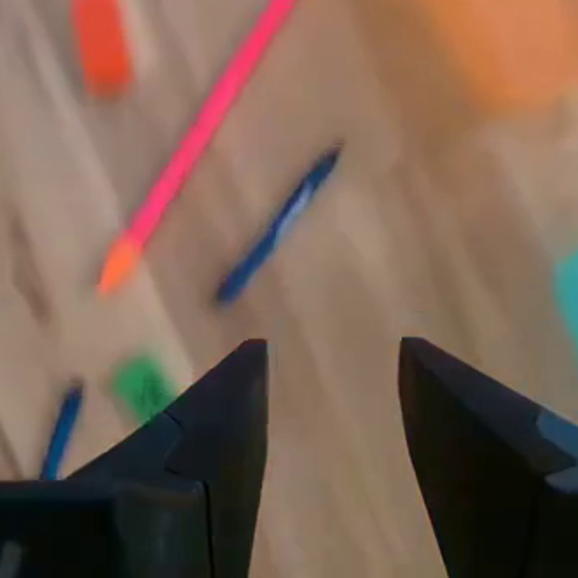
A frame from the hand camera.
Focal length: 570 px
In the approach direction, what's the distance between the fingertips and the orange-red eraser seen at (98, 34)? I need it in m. 0.188 meters
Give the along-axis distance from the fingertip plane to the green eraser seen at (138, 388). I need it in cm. 12.2 centimeters
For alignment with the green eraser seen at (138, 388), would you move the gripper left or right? left
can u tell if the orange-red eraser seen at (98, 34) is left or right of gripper left
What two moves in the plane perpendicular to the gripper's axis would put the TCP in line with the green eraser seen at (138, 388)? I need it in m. left: 0.077 meters and down: 0.085 meters
